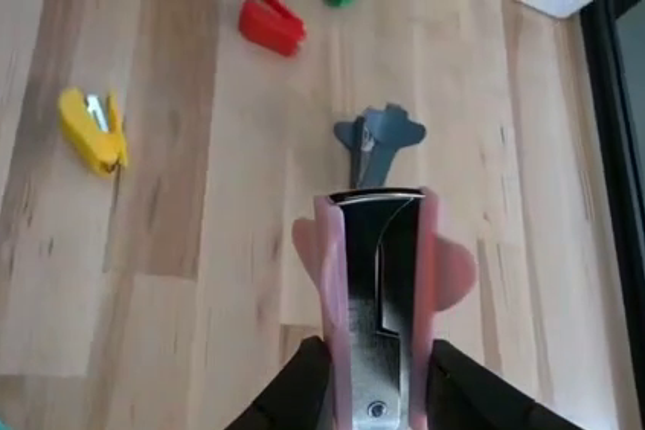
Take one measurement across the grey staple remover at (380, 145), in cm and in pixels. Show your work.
Actual span ≈ 4.8 cm
Opposite edges: (350, 154), (426, 132)
Apparent span = √((426 - 350)² + (154 - 132)²) = 79 px
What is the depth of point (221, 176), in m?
0.265
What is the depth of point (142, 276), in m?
0.236
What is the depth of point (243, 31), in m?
0.289
